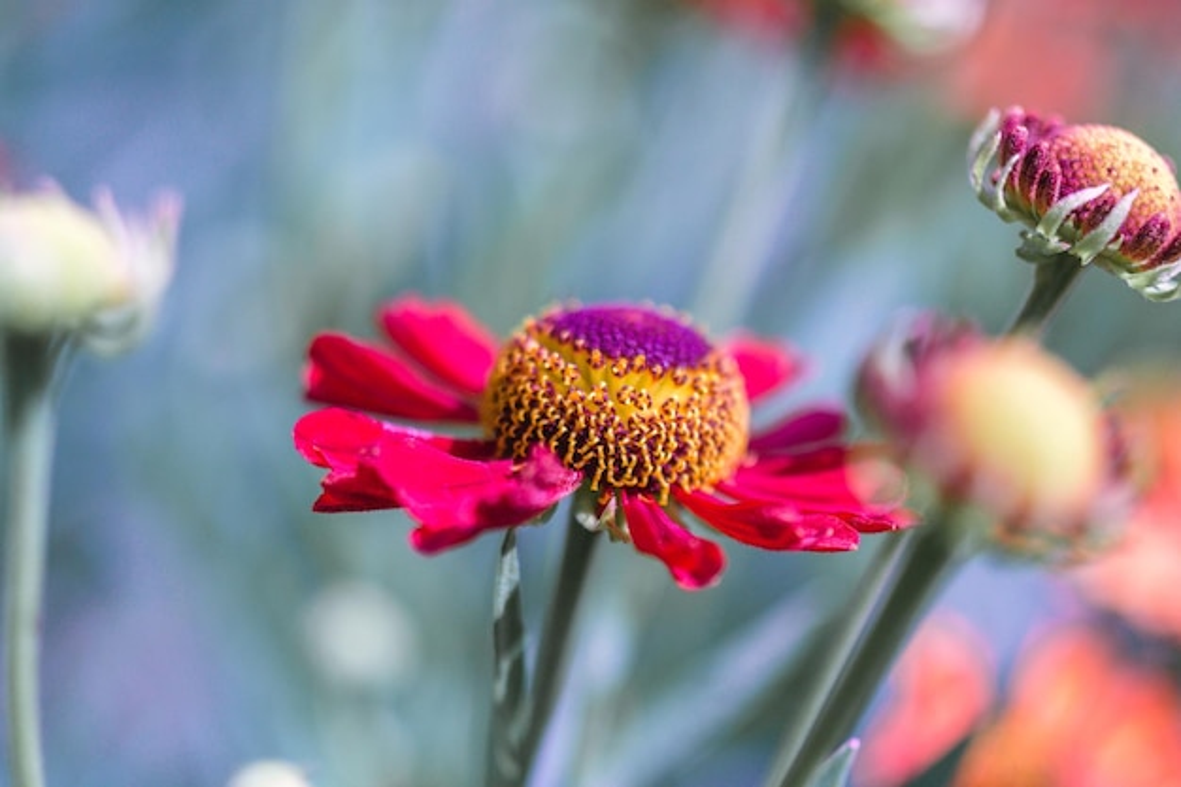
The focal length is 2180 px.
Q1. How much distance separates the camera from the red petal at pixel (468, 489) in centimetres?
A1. 15.7

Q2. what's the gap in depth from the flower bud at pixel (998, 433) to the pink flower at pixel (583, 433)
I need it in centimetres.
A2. 4.0

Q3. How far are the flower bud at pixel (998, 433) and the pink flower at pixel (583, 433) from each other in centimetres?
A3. 4.7

